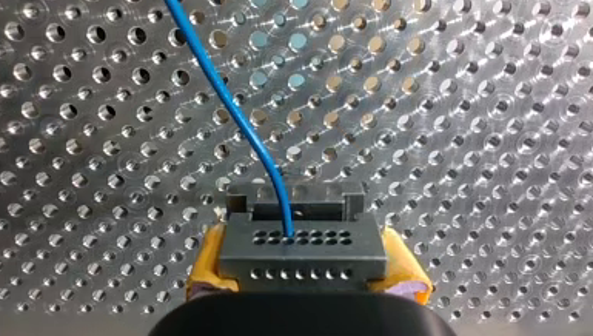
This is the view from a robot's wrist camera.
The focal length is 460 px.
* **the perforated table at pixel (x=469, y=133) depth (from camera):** 258 mm
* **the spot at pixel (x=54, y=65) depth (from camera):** 239 mm
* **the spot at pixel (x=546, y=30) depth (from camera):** 237 mm
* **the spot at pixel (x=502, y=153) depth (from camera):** 263 mm
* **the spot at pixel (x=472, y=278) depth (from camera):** 296 mm
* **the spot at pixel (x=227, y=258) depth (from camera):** 113 mm
